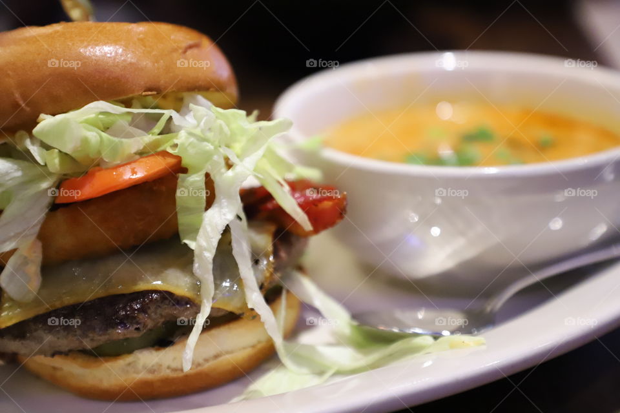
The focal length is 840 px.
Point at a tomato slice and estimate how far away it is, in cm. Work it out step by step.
Pixel: (117, 177)
Endpoints: (57, 196), (179, 159)
Span in the image = sqrt((179 - 57)**2 + (196 - 159)**2) = 127 px
Actual span ~ 4.5 cm
Distance from the camera = focal length * actual span / span in the image = 840 * 4.5 / 127 = 29.8 cm
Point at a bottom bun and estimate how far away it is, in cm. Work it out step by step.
Pixel: (166, 362)
Endpoints: (29, 370), (290, 331)
Span in the image = sqrt((290 - 29)**2 + (370 - 331)**2) = 264 px
Actual span ~ 9.9 cm
Distance from the camera = focal length * actual span / span in the image = 840 * 9.9 / 264 = 31.5 cm
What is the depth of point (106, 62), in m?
0.296
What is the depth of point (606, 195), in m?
0.348
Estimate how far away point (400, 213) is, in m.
0.355
